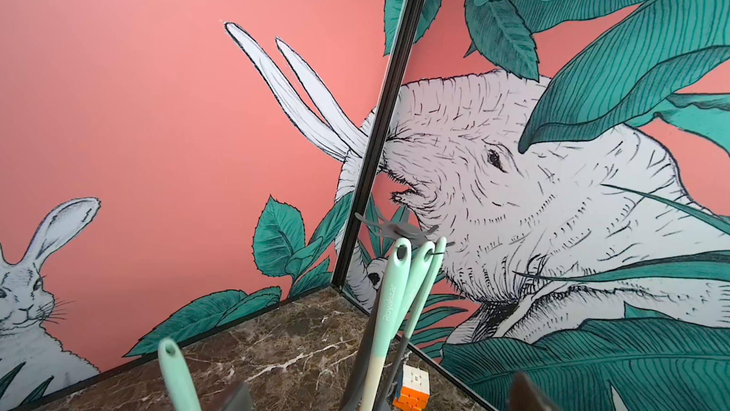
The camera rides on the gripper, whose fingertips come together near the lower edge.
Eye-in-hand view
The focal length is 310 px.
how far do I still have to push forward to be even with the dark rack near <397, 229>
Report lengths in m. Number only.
0.203
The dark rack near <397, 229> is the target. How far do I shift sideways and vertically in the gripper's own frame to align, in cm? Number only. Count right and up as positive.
1.9, -5.9
